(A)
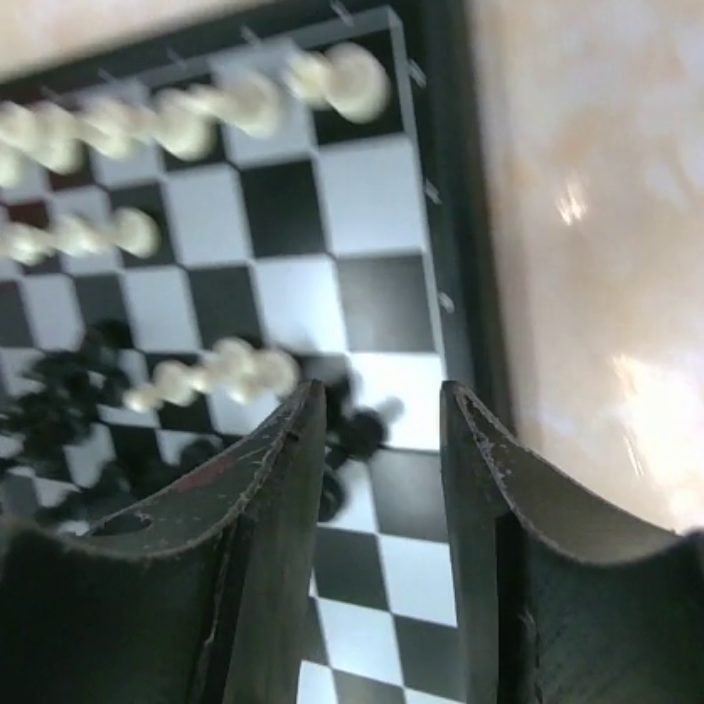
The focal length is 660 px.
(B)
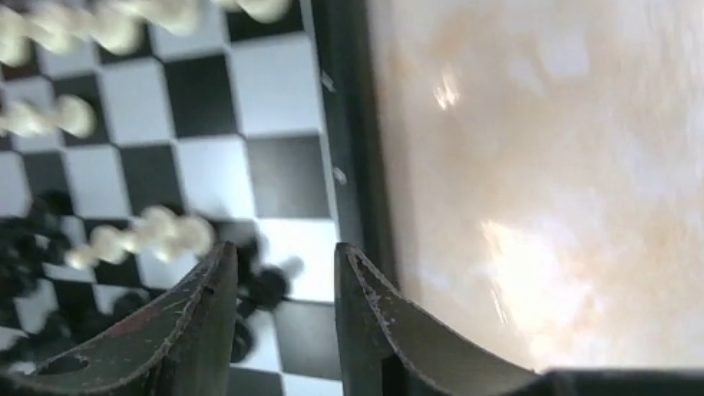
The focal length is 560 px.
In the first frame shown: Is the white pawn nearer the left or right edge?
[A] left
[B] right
[A]
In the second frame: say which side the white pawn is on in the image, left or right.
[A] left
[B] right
[A]
